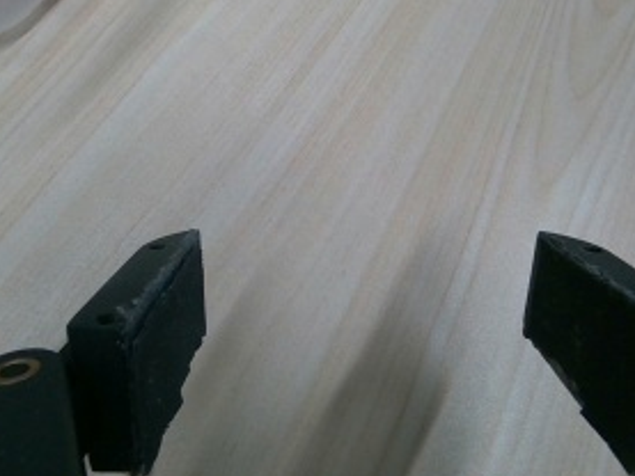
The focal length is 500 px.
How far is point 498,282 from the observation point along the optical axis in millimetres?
138

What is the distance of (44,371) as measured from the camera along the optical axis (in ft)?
0.21

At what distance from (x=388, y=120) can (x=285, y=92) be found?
0.03 meters

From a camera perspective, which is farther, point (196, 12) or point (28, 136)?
point (196, 12)

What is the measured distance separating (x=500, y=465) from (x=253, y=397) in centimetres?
6.2

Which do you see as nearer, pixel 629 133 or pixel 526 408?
pixel 526 408

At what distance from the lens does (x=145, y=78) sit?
0.14 metres

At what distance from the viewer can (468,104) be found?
15.8 centimetres

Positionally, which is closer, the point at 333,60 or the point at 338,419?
the point at 338,419

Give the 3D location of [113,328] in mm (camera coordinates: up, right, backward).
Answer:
(-12, -27, -65)

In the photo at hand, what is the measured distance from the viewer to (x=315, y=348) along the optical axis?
0.12 m

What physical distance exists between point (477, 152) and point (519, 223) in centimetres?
2.5

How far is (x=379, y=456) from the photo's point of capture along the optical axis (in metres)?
0.12

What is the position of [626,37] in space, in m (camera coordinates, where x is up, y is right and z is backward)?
(0.074, 0.114, -0.179)

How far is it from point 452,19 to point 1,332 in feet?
0.54

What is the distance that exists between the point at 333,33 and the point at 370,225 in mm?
68

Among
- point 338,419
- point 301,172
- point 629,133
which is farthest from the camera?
point 629,133

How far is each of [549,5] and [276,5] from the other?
0.330 ft

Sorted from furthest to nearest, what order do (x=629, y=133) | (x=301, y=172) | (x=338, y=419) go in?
1. (x=629, y=133)
2. (x=301, y=172)
3. (x=338, y=419)

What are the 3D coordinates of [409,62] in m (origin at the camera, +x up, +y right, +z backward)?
(0.057, 0.030, -0.161)

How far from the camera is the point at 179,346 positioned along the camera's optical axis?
8.5cm

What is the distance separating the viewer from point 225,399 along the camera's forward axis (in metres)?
0.12

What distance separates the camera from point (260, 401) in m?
0.12
